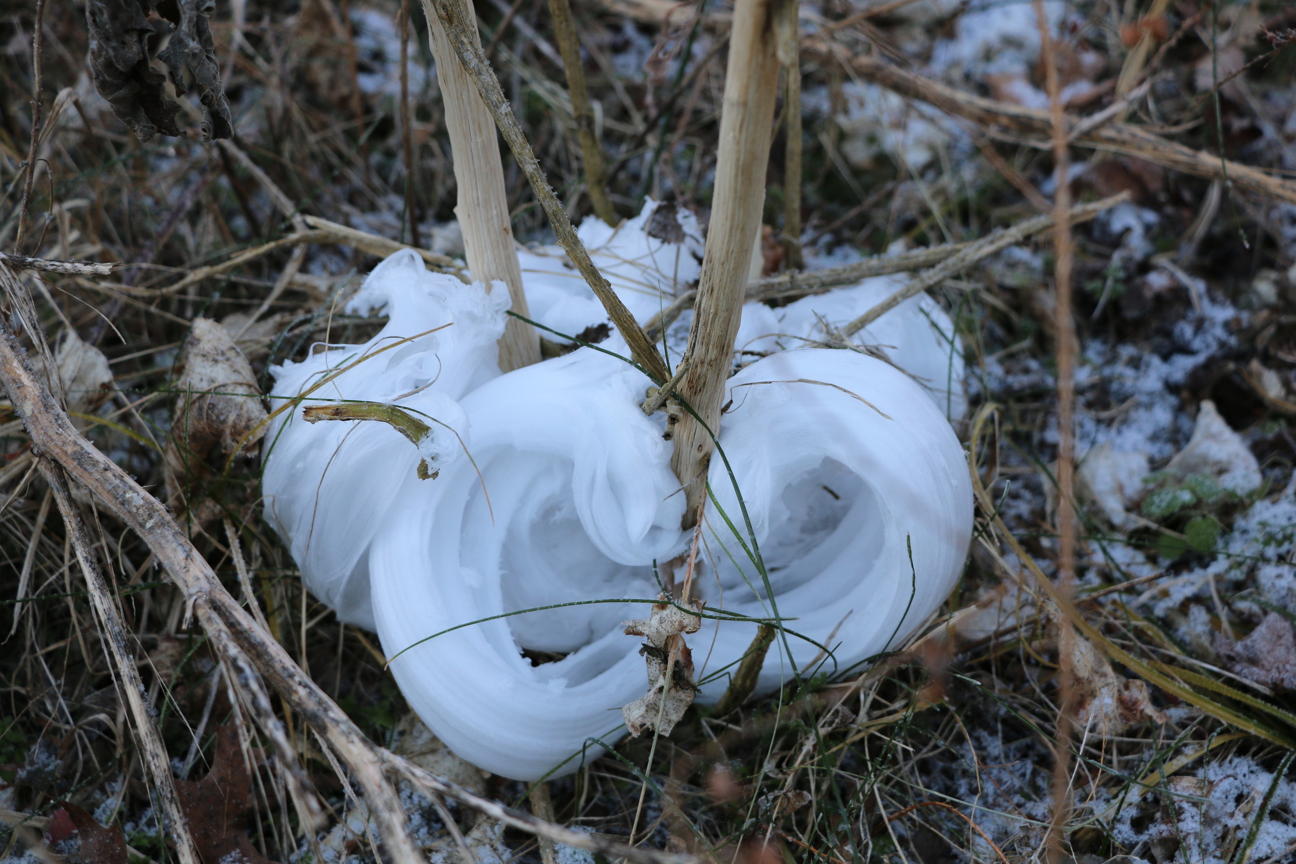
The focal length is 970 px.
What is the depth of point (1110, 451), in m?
0.205
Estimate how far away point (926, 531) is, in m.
0.148
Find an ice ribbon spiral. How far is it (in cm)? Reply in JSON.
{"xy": [601, 517], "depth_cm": 15.3}
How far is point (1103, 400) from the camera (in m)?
0.217
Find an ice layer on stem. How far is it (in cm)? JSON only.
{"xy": [373, 455], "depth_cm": 15.5}
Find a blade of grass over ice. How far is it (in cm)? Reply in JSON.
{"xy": [609, 601], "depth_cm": 14.7}
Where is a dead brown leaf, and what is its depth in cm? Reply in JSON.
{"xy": [210, 407], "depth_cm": 17.3}
